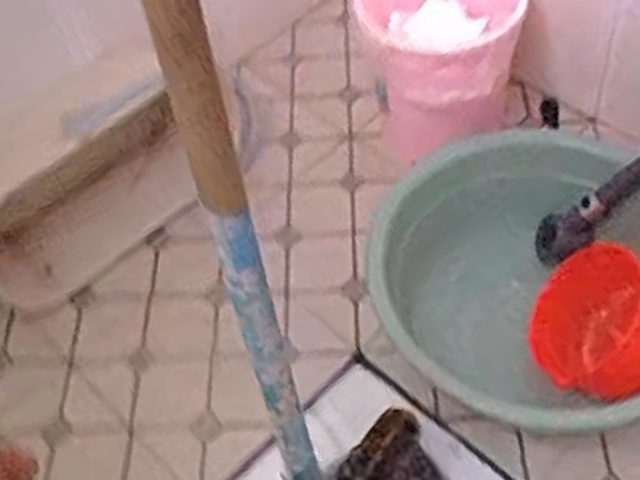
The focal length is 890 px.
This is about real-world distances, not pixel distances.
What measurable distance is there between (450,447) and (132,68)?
80.9 centimetres

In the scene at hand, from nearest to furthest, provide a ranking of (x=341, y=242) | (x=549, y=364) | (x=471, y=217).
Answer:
(x=549, y=364), (x=471, y=217), (x=341, y=242)

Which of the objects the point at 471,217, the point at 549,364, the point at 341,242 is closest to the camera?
the point at 549,364

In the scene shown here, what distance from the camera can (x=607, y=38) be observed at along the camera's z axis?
1330mm

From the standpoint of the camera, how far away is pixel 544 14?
138.0 centimetres

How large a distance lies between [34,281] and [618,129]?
0.939 m

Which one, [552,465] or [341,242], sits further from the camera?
[341,242]

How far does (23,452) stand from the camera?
123.2 cm

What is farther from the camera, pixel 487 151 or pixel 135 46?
pixel 135 46

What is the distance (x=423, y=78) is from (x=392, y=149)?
190 mm

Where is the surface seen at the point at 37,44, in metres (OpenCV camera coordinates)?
(-0.434, -0.300, 1.330)

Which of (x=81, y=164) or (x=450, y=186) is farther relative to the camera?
(x=81, y=164)

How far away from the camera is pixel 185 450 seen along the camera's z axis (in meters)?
1.230

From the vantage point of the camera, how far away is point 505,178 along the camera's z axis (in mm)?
1324

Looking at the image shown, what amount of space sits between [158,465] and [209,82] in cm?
86.1

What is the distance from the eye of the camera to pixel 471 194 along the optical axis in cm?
130.0

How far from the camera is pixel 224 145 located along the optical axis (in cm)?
49.5

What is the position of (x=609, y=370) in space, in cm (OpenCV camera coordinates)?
(34.8, 15.3, 109.4)

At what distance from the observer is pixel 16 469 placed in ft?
3.988

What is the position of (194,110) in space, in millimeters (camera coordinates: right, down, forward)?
(-67, -70, 469)

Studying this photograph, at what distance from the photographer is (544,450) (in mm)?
1181

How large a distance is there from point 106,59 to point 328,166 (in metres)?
0.415

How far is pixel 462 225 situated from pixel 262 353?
689 mm
